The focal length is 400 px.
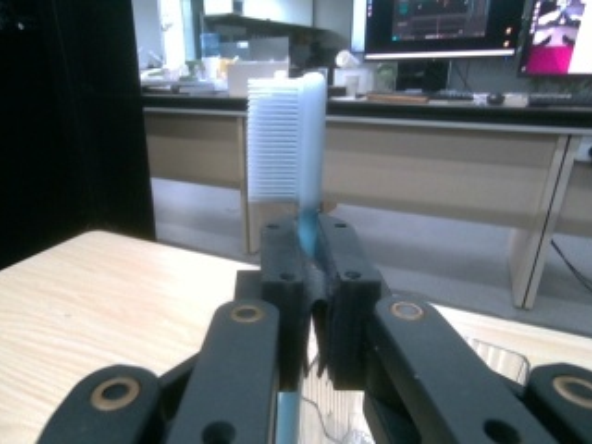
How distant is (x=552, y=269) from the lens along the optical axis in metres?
1.854

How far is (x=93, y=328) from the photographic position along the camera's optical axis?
0.438m

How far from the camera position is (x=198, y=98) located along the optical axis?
1.247m

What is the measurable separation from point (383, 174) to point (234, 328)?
63.15 inches

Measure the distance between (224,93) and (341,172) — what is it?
0.619m

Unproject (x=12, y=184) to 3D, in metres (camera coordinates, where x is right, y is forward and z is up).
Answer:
(-0.947, 1.261, 0.127)

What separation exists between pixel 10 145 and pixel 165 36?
383.5cm

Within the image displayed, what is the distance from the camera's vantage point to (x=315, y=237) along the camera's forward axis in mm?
106

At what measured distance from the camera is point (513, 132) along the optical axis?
4.537 ft

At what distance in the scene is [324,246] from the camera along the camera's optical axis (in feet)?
0.307

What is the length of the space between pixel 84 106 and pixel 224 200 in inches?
53.38

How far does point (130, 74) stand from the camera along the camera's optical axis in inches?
50.34

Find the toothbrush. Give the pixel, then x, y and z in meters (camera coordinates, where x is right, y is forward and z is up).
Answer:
[309,130], at (0.003, 0.098, 0.022)

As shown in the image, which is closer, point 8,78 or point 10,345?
point 10,345

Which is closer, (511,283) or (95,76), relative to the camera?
(95,76)

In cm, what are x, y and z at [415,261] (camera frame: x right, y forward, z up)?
(56.3, 196.0, -19.0)

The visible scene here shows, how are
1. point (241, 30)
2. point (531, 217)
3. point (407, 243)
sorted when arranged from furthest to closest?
point (241, 30) > point (407, 243) > point (531, 217)

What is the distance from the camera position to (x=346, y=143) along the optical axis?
161.9 centimetres
